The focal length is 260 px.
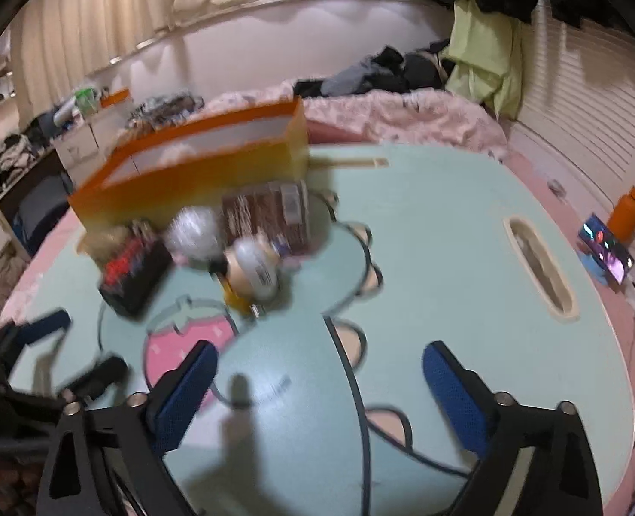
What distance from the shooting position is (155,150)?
0.896 feet

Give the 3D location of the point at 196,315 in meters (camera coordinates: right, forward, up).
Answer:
(-0.077, 0.155, -0.036)

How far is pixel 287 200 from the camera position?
169 mm

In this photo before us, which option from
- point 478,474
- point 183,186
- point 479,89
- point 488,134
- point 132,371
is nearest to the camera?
point 478,474

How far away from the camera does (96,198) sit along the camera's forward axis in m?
0.179

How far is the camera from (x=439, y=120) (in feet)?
1.632

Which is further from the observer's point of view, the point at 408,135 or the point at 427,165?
the point at 408,135

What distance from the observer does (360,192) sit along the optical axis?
0.693 ft

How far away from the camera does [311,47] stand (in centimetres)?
98.2

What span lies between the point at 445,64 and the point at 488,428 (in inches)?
49.13

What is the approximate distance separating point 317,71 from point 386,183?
3.999ft

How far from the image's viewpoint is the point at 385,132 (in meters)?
0.543

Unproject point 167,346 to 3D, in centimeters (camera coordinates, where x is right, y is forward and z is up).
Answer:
(-9.4, 14.1, -5.4)

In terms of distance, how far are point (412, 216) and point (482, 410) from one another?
152mm

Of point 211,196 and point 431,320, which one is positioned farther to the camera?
point 211,196

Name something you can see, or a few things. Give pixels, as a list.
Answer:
- phone (606, 247)
- orange bottle (627, 214)

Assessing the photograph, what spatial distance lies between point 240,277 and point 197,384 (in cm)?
6.6

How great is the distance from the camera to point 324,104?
610 millimetres
